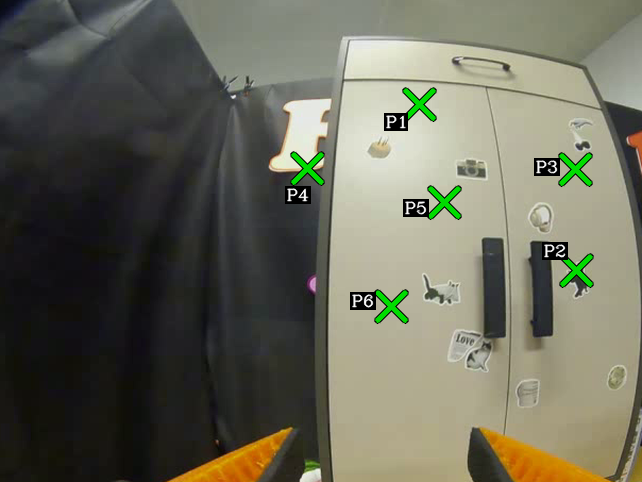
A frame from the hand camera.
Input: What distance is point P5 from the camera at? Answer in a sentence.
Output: I'd say 448mm.
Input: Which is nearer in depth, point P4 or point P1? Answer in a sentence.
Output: That would be point P1.
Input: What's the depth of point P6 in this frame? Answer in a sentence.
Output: I'd estimate 422mm.
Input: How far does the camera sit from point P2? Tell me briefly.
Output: Looks like 388mm.
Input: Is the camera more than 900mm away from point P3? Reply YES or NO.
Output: NO.
